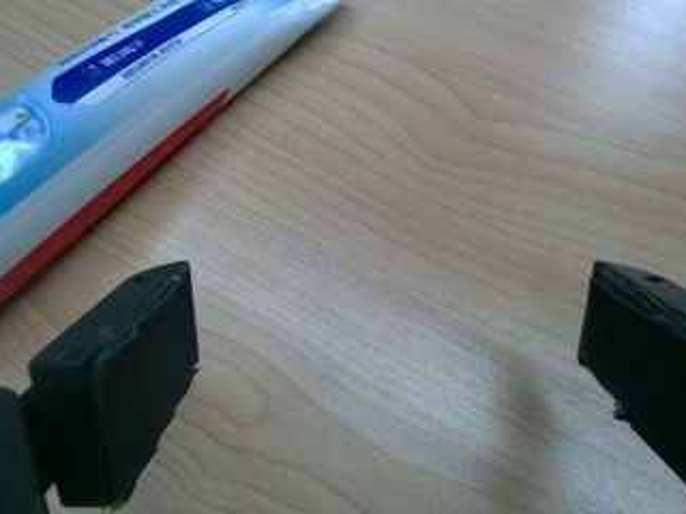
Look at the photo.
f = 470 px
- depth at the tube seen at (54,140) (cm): 11.9
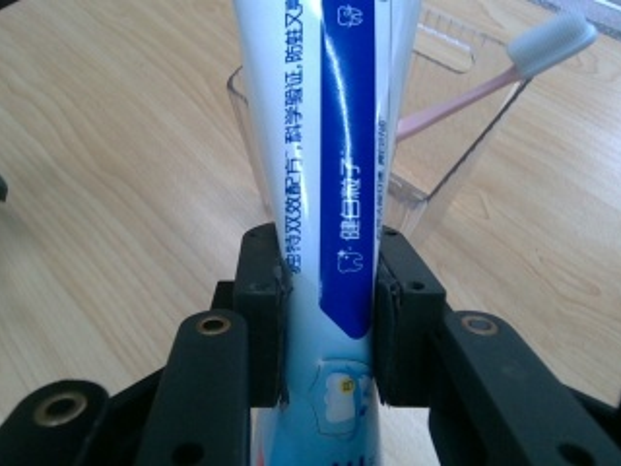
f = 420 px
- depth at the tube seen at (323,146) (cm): 7.9
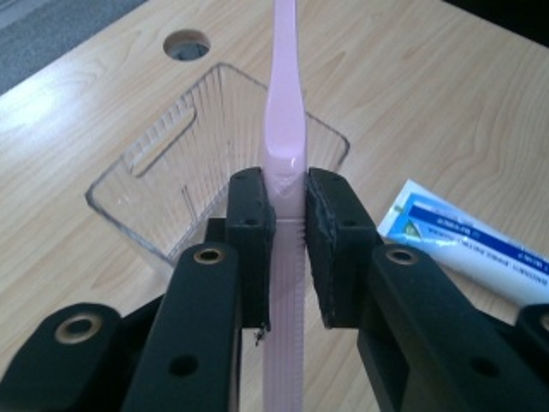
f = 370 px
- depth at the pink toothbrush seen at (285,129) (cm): 10.3
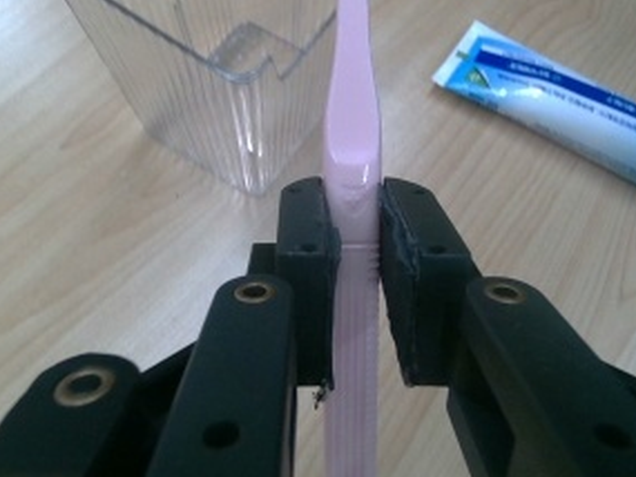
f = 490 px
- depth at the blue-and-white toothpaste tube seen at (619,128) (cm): 25.7
